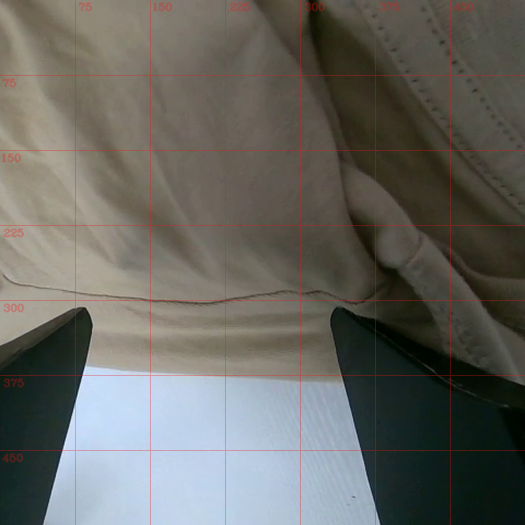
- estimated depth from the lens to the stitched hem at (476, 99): 9.8 centimetres.
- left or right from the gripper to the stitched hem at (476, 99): Right.
